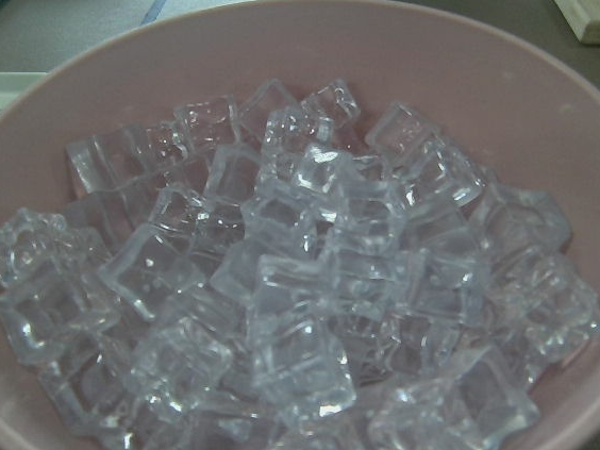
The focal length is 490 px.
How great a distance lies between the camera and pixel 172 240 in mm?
173

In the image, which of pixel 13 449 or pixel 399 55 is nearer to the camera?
pixel 13 449

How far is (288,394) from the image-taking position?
0.421ft

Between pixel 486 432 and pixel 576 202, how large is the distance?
86 mm

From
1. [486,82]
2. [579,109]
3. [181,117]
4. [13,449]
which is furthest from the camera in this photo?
[181,117]

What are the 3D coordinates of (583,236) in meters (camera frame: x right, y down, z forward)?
(0.089, 0.004, 0.156)

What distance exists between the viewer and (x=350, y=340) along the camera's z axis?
5.91 inches

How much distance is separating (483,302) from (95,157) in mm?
147

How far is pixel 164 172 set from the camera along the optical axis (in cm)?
20.2

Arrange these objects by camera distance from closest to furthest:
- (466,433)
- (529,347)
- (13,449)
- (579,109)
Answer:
(13,449), (466,433), (529,347), (579,109)

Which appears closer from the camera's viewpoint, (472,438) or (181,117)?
(472,438)

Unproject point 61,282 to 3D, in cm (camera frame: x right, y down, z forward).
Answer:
(-6.9, 1.7, 14.3)

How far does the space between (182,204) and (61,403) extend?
0.084 metres

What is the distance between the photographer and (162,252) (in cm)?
16.3

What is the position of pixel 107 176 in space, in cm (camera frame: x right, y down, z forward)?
(-7.3, -1.9, 18.8)

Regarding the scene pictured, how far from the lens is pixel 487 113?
195 mm

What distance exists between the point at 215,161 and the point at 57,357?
0.102 m

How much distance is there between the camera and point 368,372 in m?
0.149

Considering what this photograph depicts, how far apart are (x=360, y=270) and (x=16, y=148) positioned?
122mm

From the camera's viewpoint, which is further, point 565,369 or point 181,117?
point 181,117

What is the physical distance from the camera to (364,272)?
6.15 inches

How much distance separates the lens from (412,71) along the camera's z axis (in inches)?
8.20

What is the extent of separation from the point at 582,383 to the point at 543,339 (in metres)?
0.019
